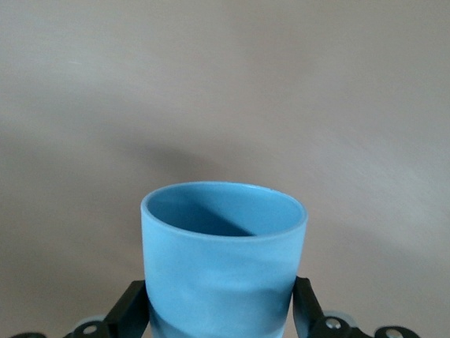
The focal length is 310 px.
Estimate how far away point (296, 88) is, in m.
0.33
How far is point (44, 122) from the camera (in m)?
0.36
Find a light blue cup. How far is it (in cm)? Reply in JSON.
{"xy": [224, 242], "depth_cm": 11.7}
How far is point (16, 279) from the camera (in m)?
0.38
